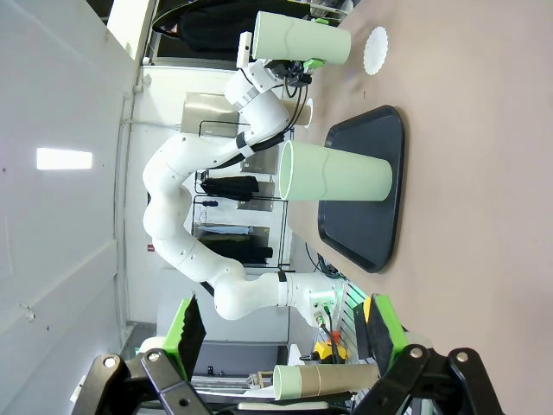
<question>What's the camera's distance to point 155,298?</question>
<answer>418 centimeters</answer>
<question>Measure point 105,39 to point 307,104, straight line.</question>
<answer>309 centimeters</answer>
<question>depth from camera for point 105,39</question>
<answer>270 centimeters</answer>
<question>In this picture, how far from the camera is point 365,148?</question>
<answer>54 centimeters</answer>
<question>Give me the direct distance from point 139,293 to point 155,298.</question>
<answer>24 centimeters</answer>
